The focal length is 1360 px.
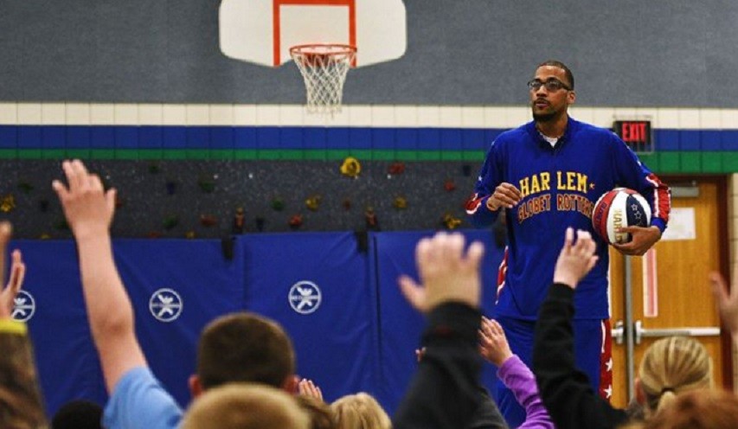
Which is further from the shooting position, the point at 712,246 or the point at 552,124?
the point at 712,246

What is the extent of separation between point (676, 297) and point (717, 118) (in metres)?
1.93

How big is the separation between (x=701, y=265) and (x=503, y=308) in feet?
22.2

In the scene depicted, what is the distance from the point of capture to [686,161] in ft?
46.1

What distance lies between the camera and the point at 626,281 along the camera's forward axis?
1374cm

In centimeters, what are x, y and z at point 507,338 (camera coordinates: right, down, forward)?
(79, 71, 775)

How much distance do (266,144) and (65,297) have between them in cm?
243

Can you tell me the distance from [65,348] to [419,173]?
3.82 metres

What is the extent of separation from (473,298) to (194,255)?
1017 cm

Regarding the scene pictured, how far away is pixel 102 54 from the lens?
43.3 ft

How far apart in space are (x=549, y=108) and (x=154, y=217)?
244 inches

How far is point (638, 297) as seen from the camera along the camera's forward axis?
13.9 m

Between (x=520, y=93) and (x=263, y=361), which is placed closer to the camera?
(x=263, y=361)

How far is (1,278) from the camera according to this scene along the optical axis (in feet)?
10.5

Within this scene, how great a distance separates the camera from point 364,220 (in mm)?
13383

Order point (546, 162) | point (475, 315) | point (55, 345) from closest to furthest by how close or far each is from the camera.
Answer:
point (475, 315), point (546, 162), point (55, 345)

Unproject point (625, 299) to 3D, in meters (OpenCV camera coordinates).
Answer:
(2.59, 0.86, 13.75)

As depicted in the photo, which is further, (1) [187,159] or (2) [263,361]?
(1) [187,159]

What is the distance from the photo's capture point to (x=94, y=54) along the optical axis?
13195 mm

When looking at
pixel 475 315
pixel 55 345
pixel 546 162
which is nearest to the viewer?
pixel 475 315

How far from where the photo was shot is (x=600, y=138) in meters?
7.80

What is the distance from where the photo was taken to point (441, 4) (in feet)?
45.1

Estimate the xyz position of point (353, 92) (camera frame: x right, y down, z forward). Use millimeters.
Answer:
(-155, -1209, 13539)
